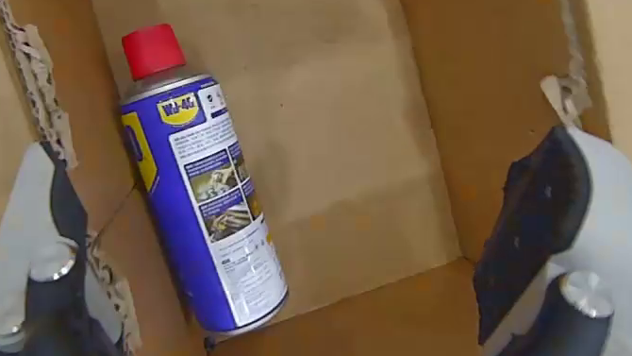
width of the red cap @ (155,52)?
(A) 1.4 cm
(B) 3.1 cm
B
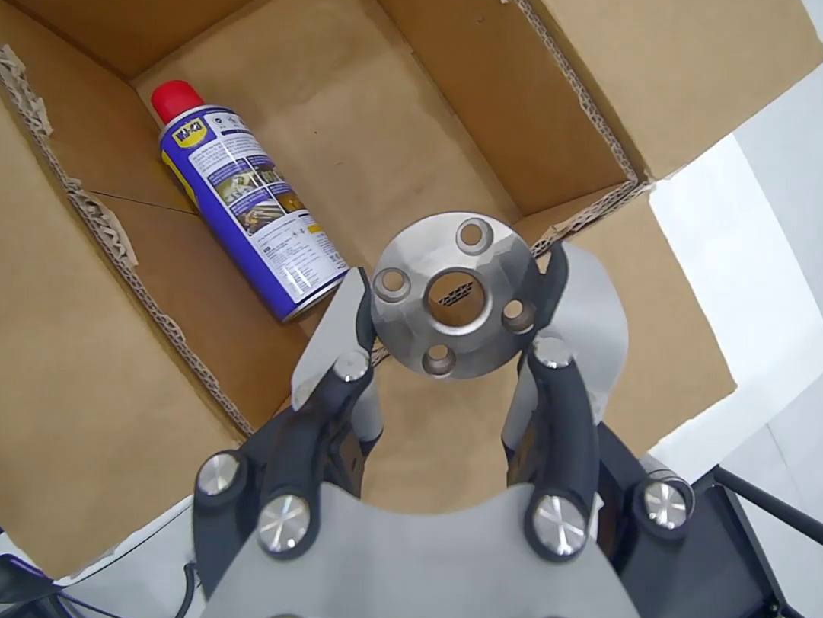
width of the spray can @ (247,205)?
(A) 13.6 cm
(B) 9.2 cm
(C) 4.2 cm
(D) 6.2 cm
D
